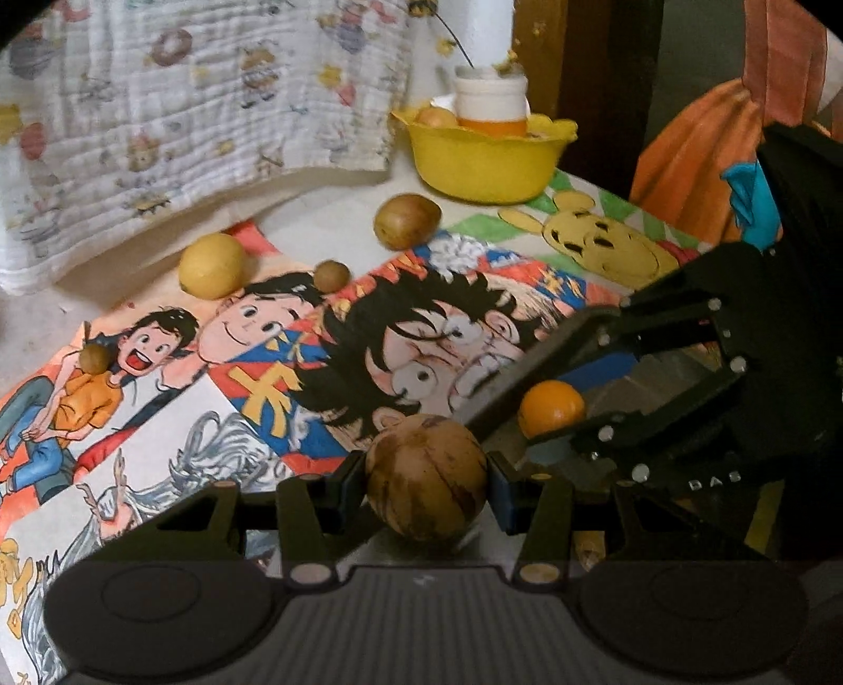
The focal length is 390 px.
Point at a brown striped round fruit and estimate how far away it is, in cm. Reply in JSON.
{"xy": [425, 465], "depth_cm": 13.0}
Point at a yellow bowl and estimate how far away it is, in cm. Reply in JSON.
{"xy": [469, 165], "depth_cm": 37.2}
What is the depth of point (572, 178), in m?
0.484
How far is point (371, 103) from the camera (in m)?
0.351
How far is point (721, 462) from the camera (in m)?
0.100
